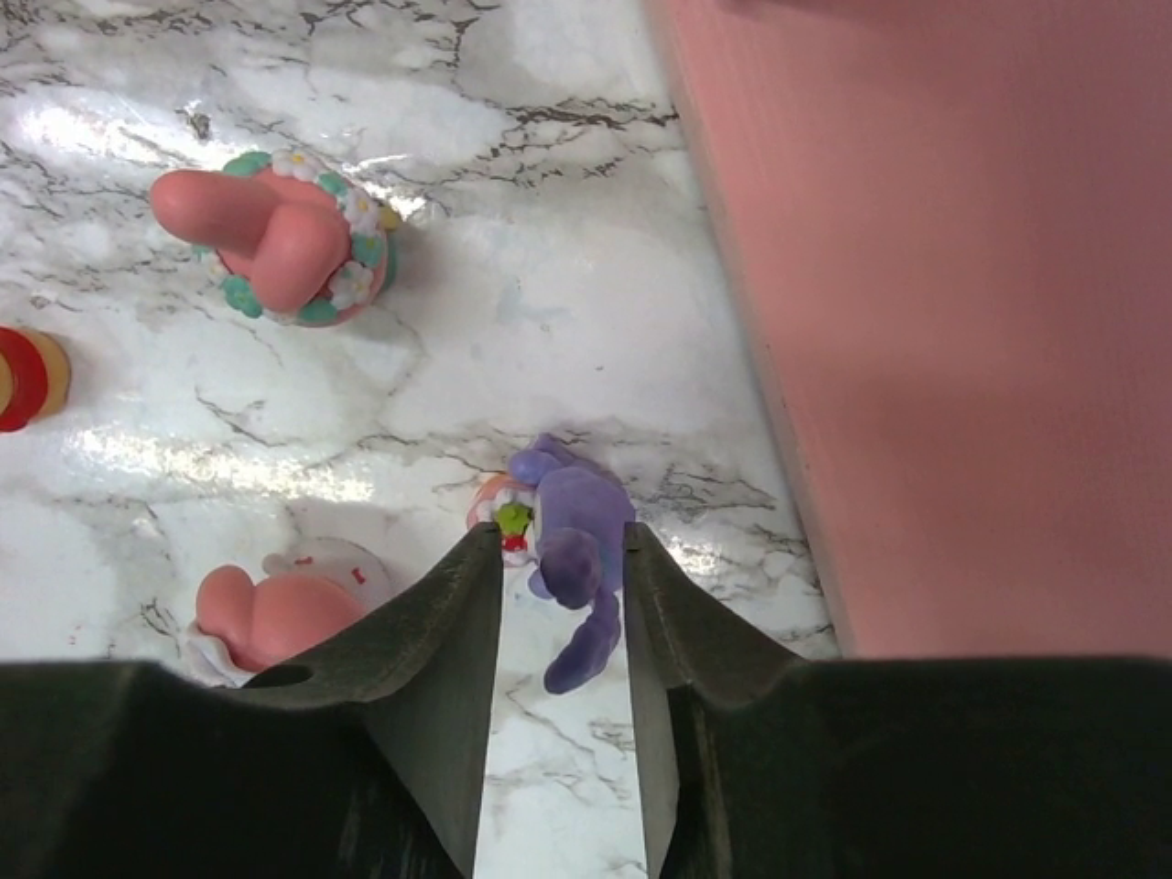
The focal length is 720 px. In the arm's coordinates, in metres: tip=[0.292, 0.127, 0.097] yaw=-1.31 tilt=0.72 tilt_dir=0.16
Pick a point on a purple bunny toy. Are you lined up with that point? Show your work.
Purple bunny toy: at (583, 511)
Where the gripper would land if lowered straight down: (554, 501)
Gap right in the picture ~ 0.007 m
Gap up in the picture ~ -0.003 m
Picture right, in the arm's axes = (cos(yaw), sin(yaw)) = (cos(-1.31), sin(-1.31)) = (0.258, -0.966)
Picture up, in the arm's axes = (-sin(yaw), cos(yaw)) = (0.966, 0.258)
Move = gap right * picture right + gap up * picture up = 0.007 * (0.258, -0.966) + (-0.003) * (0.966, 0.258) = (-0.001, -0.008) m
Target = tip + move = (0.292, 0.127) + (-0.001, -0.008) = (0.291, 0.119) m
Length of the move = sqrt((-0.001)**2 + (-0.008)**2) = 0.008 m
Lined up (within 0.02 m)? 0.008 < 0.02, so yes
